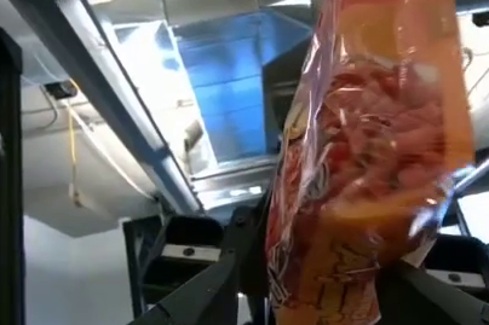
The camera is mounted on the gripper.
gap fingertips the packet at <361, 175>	0.03 metres
